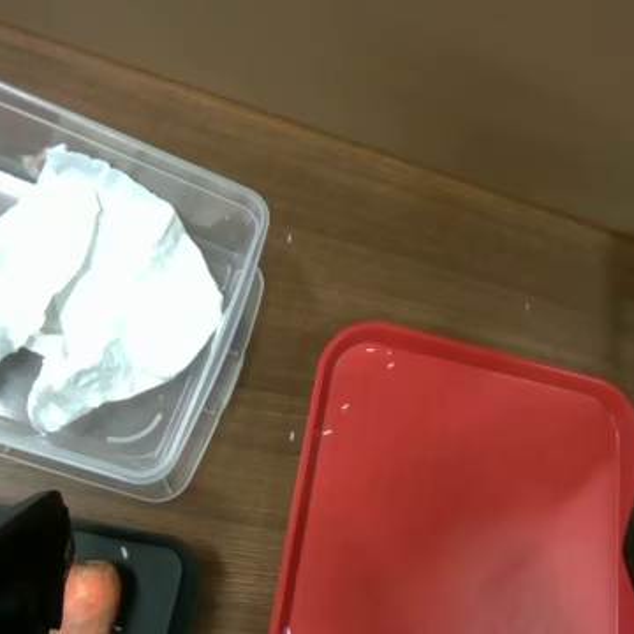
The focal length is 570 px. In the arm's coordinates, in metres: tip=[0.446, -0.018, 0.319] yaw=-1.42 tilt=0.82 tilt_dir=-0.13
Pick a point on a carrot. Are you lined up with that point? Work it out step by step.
Carrot: pixel (92, 597)
Where the gripper would land, going straight down: (209, 510)
Offset right in the image ≈ -0.064 m
Offset up in the image ≈ -0.050 m
Image right, in the arm's axes = (cos(yaw), sin(yaw)) = (cos(-1.42), sin(-1.42)) = (0.150, -0.989)
Image up, in the arm's axes = (-sin(yaw), cos(yaw)) = (0.989, 0.150)
Move = offset right × image right + offset up × image up = -0.064 × (0.150, -0.989) + (-0.050) × (0.989, 0.150) = (-0.059, 0.056) m
New position = tip + move = (0.446, -0.018) + (-0.059, 0.056) = (0.387, 0.038) m
Length of the move = √((-0.059)² + 0.056²) = 0.081 m
Lined up (within 0.02 m)? 0.081 ≥ 0.02, so no
